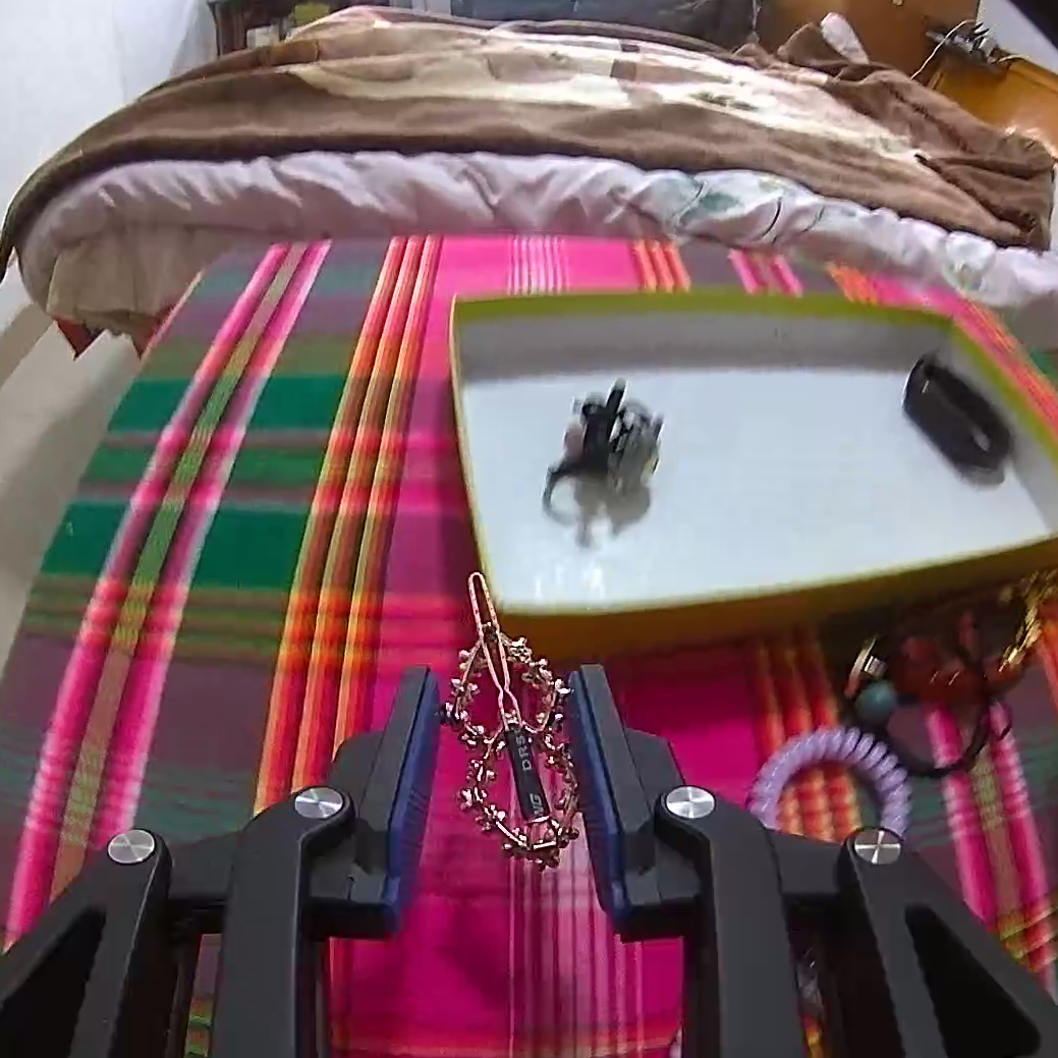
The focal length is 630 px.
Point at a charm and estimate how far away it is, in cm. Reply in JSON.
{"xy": [613, 439], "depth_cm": 20.5}
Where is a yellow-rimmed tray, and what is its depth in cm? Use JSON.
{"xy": [794, 499], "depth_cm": 22.3}
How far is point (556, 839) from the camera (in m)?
0.112
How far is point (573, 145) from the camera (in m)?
0.606
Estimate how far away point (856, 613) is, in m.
0.188
